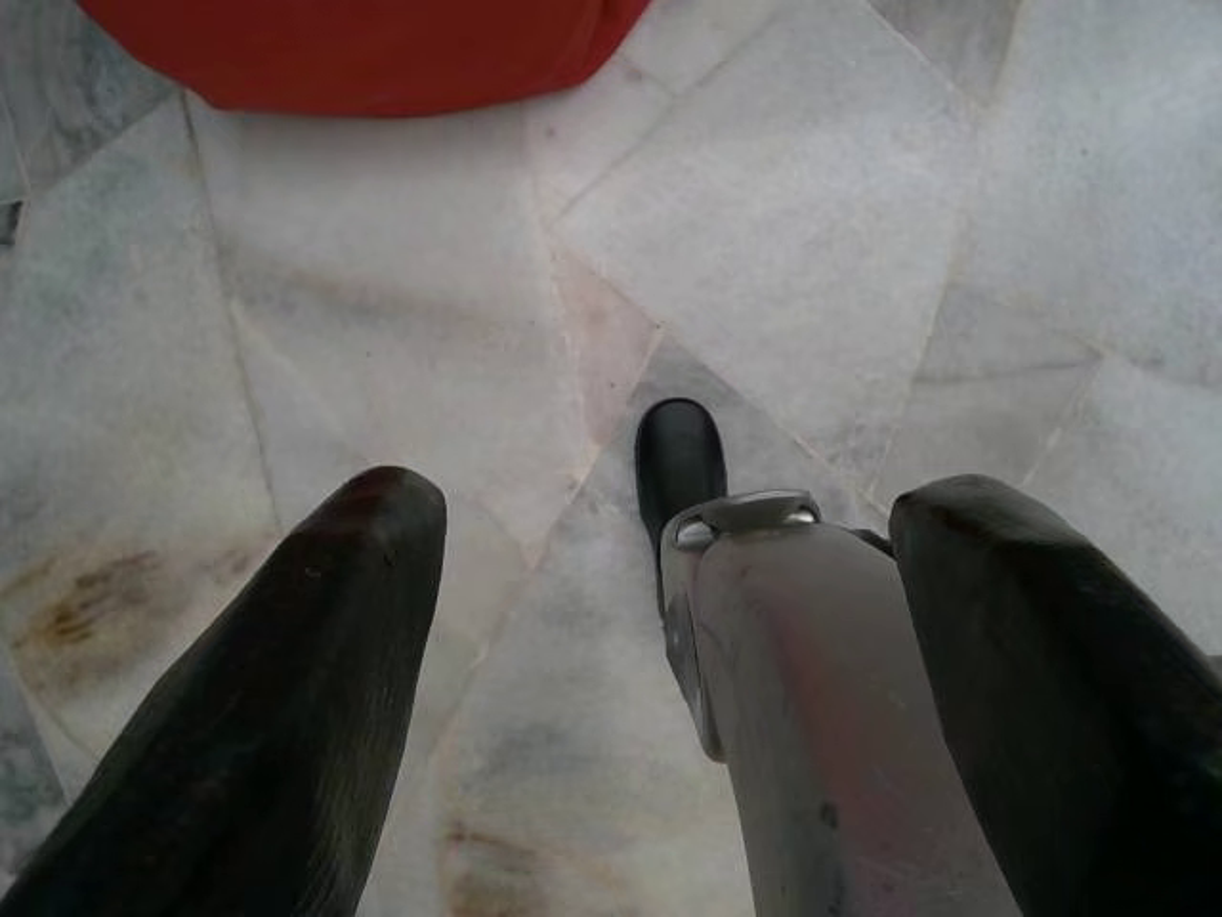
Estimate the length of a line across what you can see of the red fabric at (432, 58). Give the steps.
True size ≈ 32.0 cm
Edge pixels: (138, 58), (606, 58)
Size in pixels = 606 - 138 = 468 px
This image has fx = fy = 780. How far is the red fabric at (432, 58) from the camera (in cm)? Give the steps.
Distance from the camera = focal length · true size / size in pixels = 780 · 32.0 / 468 = 53.3 cm
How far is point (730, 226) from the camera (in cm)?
62.1
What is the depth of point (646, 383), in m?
0.630
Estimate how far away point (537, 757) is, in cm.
65.7
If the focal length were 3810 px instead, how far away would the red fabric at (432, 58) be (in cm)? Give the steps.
Distance from the camera = focal length · true size / size in pixels = 3810 · 32.0 / 468 = 260.5 cm
